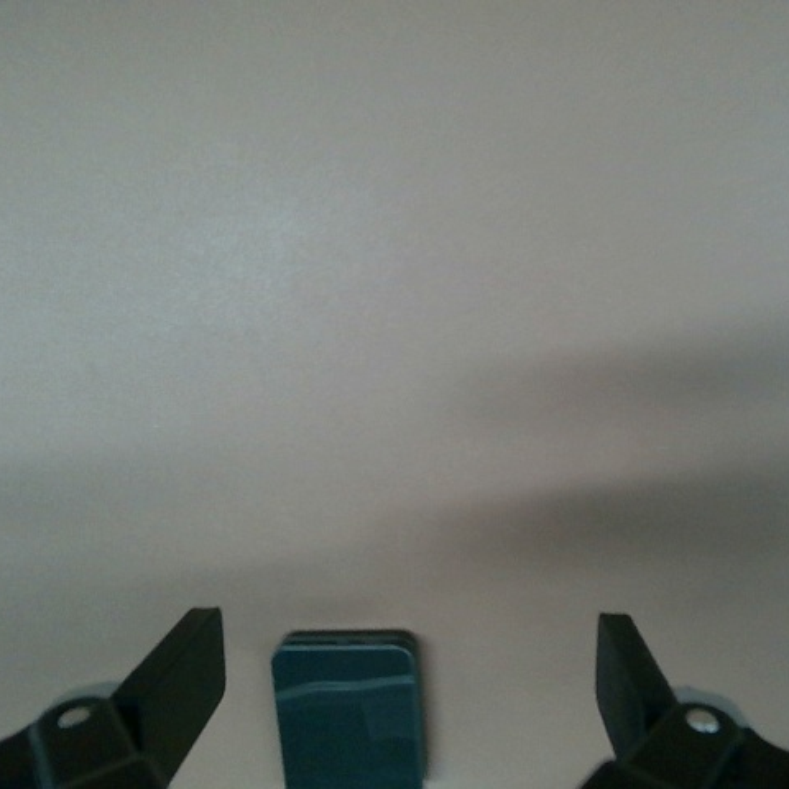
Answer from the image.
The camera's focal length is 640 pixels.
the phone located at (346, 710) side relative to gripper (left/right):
left
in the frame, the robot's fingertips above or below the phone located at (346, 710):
above
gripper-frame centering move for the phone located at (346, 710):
left: 1.7 inches, down: 4.5 inches
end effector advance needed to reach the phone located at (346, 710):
5.5 inches
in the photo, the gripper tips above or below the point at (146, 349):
below
